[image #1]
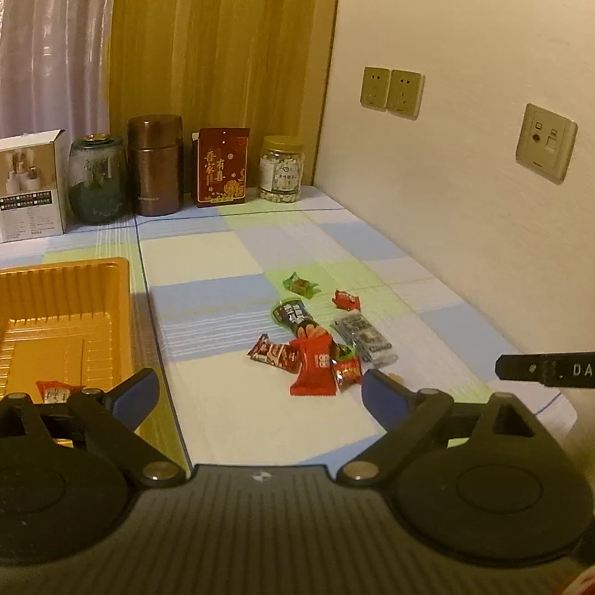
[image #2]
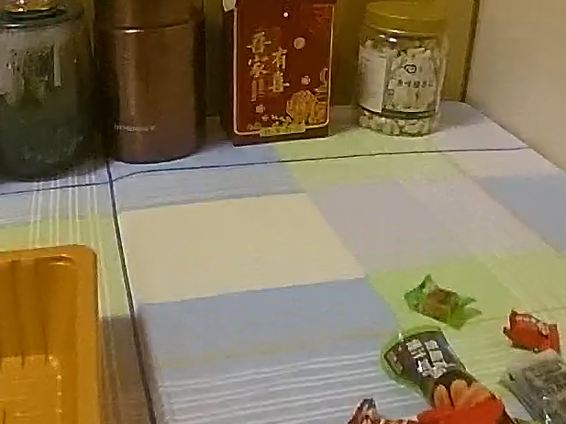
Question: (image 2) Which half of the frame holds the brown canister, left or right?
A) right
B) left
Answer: B)

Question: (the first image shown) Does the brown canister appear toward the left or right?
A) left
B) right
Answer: A)

